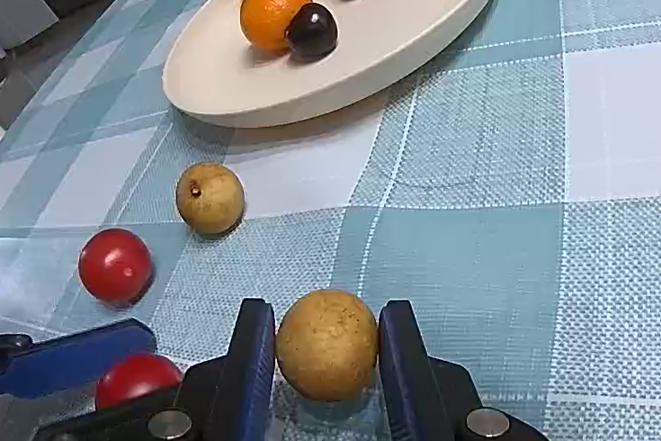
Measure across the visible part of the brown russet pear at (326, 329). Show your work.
Actual size ≈ 2.8 cm
Edges: (326, 289), (326, 404)
Apparent size = 404 - 289 = 115 px
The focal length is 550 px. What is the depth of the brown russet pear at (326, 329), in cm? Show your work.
Distance from the camera = focal length × actual size / apparent size = 550 × 2.8 / 115 = 13.4 cm
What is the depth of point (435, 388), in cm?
8.8
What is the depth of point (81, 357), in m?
0.185
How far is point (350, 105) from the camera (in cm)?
24.5
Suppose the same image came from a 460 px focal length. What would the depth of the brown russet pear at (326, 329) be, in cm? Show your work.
Distance from the camera = focal length × actual size / apparent size = 460 × 2.8 / 115 = 11.2 cm
